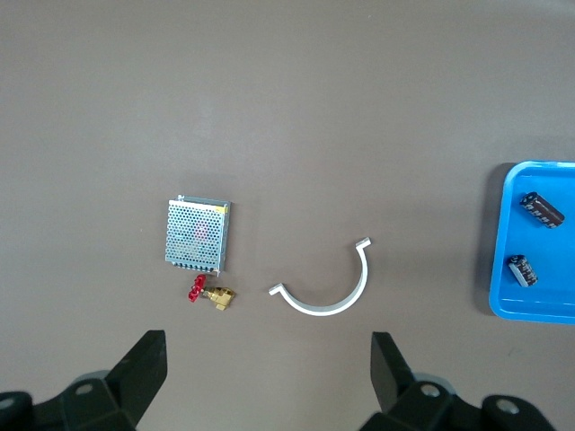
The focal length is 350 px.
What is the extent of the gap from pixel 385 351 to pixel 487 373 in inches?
24.89

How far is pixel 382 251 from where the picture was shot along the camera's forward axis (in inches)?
24.10

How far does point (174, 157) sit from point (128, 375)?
0.554m

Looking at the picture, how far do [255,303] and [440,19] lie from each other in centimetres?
57.4

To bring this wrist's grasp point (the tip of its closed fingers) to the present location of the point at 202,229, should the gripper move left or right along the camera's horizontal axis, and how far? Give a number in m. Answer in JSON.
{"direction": "left", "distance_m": 0.141}

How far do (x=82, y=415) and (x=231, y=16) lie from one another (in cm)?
63.0

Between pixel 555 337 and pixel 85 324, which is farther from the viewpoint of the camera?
pixel 85 324

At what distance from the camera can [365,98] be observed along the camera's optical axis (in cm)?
58.0

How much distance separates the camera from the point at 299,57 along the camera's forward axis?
1.905 feet

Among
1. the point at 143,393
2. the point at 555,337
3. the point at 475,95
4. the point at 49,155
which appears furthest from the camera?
the point at 49,155

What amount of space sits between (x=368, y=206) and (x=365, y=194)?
21mm

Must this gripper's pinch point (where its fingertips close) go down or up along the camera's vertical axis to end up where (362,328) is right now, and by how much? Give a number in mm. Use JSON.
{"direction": "down", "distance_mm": 137}

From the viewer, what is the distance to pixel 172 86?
606 mm

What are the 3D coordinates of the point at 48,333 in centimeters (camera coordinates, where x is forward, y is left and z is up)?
(69.4, 48.6, -23.0)

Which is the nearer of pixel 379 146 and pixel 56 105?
pixel 379 146

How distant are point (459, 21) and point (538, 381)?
0.634m

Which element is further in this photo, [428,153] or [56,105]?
[56,105]

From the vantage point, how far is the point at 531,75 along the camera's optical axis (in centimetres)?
55.2

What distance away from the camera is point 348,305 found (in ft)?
1.983

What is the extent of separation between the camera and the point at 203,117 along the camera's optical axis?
608mm

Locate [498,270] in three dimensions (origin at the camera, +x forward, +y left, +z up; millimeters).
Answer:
(565, -340, -84)

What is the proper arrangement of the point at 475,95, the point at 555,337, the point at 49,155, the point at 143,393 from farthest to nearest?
1. the point at 49,155
2. the point at 555,337
3. the point at 475,95
4. the point at 143,393

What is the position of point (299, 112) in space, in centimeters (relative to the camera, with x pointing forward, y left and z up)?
(59.3, -1.6, 18.2)

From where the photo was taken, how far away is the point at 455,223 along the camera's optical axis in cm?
59.4

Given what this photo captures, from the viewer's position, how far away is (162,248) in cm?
64.9

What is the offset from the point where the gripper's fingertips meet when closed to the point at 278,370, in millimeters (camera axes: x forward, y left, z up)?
(497, 11, -226)

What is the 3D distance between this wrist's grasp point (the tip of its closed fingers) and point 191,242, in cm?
47.3
